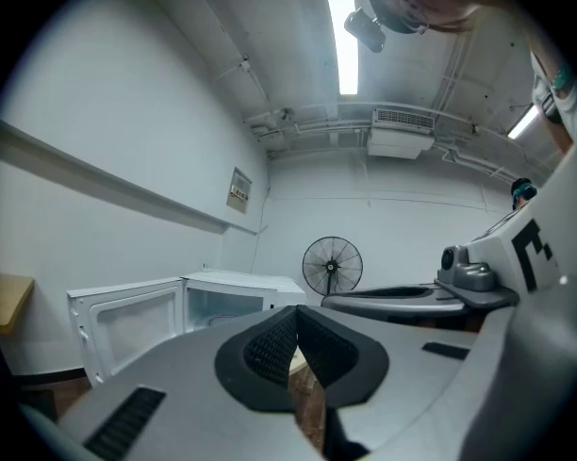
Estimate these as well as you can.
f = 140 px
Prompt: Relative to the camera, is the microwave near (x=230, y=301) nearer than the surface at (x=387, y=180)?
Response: yes

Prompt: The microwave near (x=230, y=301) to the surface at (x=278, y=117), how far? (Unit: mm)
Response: roughly 2330 mm

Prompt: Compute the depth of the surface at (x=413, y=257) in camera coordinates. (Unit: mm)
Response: roughly 1635 mm

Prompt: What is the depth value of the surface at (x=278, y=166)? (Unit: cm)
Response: roughly 262.9 cm

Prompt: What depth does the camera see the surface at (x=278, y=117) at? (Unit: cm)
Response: roughly 178.5 cm

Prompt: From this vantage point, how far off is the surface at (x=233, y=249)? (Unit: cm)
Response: roughly 187.4 cm

